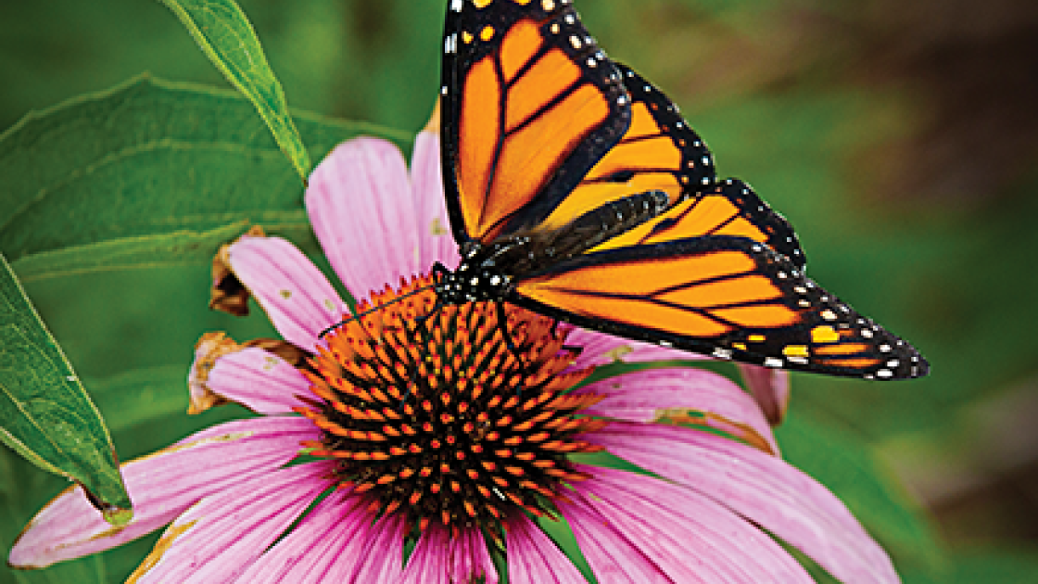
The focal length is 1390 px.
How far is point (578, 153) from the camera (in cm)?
18.0
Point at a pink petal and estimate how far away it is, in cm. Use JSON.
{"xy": [757, 494], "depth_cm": 17.0}
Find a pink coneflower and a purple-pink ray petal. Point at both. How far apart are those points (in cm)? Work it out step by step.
Pink coneflower: at (451, 438), depth: about 16.9 cm
Purple-pink ray petal: at (161, 487), depth: about 16.0 cm
Gap in the image plane: about 3.3 cm
Depth gap = 16.9 - 16.0 = 0.9 cm
Straight-line distance = sqrt(gap in the image plane^2 + depth gap^2) = sqrt(3.3^2 + 0.9^2) = 3.4 cm
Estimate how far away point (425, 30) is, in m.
0.24
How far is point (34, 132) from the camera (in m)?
0.16
